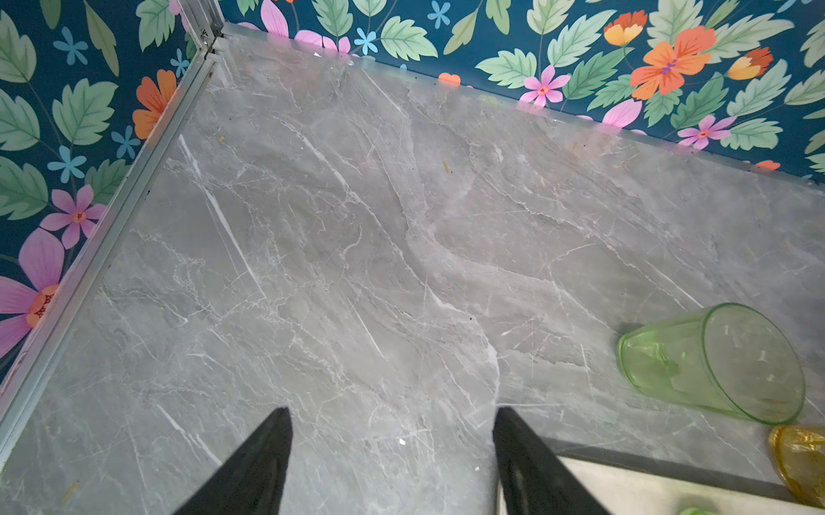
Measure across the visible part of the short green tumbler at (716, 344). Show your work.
Actual size: about 8.0 cm
Edges: (703, 408), (726, 303)
Apparent size = sqrt((726 - 703)^2 + (408 - 303)^2) = 107 px
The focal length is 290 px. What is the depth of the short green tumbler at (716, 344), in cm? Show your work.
Depth = focal length * actual size / apparent size = 290 * 8.0 / 107 = 21.7 cm
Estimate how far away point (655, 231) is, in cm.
36.3
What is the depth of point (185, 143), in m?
0.323
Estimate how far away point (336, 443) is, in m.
0.250
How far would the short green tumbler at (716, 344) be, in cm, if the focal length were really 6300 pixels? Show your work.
Depth = focal length * actual size / apparent size = 6300 * 8.0 / 107 = 471.0 cm
